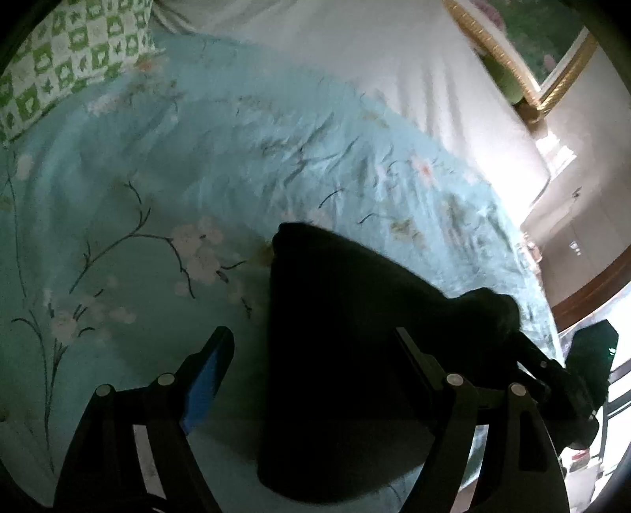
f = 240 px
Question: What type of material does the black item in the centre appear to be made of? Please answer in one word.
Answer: Fabric

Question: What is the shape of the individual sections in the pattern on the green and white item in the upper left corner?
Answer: The individual sections of the pattern are square.

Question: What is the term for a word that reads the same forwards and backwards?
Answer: Such a word is called a palindrome.

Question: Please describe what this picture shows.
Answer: The picture shows a black cloth item held above a bed with a light blue floral cover, with dark gripper parts in the foreground and a gold-framed picture in the background.

Question: What's the camera depth reading for the light blue floral bedspread near (157, 189)? Reply in plain English.
Answer: Along the camera's viewing axis, the light blue floral bedspread near (157, 189) is 16.7 cm out.

